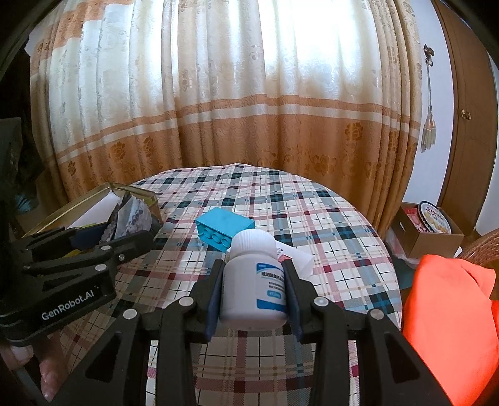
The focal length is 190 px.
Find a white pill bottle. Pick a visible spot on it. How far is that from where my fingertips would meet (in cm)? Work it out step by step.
Where the fingertips would meet: at (253, 268), depth ≈ 12.9 cm
White pill bottle: at (254, 281), depth ≈ 8.8 cm
Ahead = object depth − fingertip depth = 8.8 − 12.9 = -4.1 cm
Right of the fingertips ≈ 0.0 cm
Down from the fingertips ≈ -0.5 cm
Distance = √(ahead² + right² + down²) = √((-4.1)² + 0.0² + (-0.5)²) = 4.1 cm
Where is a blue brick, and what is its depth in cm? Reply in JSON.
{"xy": [225, 230], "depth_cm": 20.6}
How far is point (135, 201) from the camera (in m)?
0.132
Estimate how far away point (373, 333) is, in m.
0.051
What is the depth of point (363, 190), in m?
0.646
